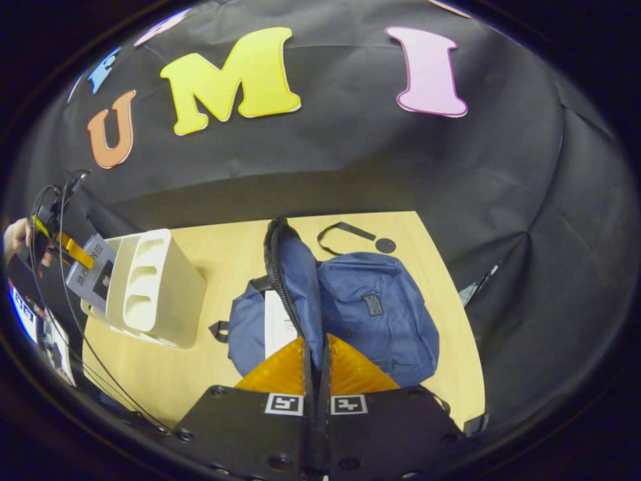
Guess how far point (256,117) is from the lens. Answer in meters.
That's 0.441 m.
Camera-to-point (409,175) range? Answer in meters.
0.557 m.
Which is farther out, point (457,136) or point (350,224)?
I think point (350,224).
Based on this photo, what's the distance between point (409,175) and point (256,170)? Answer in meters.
My estimate is 0.413 m.
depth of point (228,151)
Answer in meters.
The camera is 0.503 m from point (228,151).
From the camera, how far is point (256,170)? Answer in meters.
I'd estimate 0.542 m.
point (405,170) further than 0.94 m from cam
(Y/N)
N
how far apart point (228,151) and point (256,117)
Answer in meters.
Around 0.129 m.
